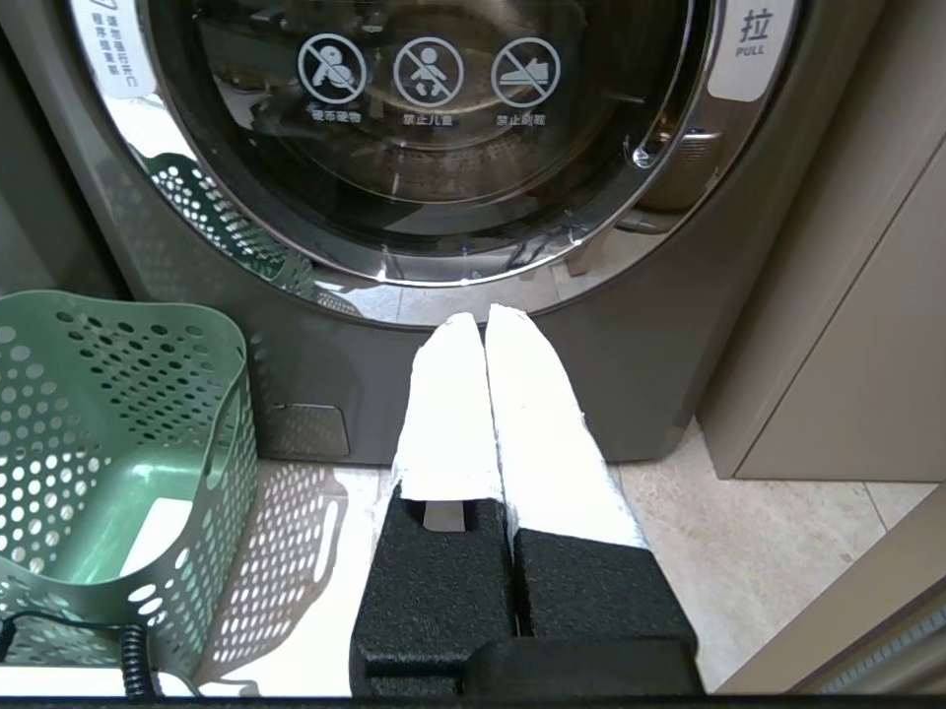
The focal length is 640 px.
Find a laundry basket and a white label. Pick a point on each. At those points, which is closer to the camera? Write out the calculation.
Laundry basket: pixel (70, 424), depth: about 78.8 cm
White label: pixel (745, 72), depth: about 47.2 cm
Comparison: 47.2 < 78.8
Closer to the camera: white label
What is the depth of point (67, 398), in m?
0.78
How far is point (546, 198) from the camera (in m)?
0.56
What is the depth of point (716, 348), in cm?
72.2
